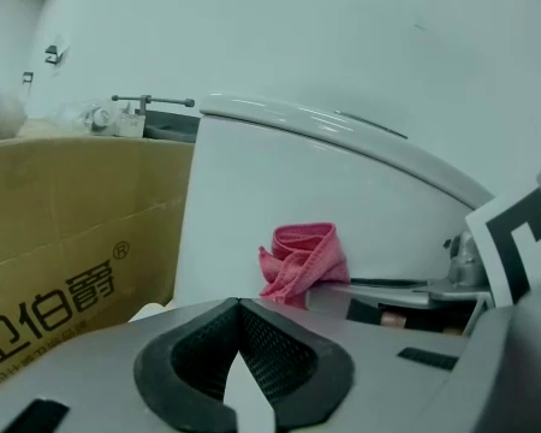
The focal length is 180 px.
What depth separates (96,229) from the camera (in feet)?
0.609

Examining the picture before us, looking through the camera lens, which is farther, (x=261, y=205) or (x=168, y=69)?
(x=168, y=69)

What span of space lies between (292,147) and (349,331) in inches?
5.66

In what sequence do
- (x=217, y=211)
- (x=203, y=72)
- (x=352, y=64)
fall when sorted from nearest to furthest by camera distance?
1. (x=217, y=211)
2. (x=352, y=64)
3. (x=203, y=72)

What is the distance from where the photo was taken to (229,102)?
158 mm

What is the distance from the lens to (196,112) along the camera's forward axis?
0.381m

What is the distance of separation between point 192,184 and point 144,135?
0.857 feet

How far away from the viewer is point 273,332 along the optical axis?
7.6cm

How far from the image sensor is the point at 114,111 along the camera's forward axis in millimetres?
224

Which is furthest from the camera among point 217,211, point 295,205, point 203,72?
point 203,72

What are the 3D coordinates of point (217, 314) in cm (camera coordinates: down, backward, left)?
(5.0, -8.3, 2.5)

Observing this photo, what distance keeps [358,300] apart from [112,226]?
12.33 inches

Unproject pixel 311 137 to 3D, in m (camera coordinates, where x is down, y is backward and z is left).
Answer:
(-0.069, -0.155, -0.038)

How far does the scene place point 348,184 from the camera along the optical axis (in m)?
0.159

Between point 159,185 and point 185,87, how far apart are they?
0.289 meters

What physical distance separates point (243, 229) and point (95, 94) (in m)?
0.867

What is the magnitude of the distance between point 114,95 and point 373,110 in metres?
0.615

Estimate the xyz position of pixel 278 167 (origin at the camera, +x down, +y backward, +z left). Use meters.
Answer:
(-0.046, -0.169, -0.008)

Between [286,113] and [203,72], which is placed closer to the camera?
[286,113]

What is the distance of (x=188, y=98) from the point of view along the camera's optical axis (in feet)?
1.227

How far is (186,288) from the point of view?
0.248m

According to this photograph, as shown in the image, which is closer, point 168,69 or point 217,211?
point 217,211

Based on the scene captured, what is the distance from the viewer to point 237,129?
0.547ft
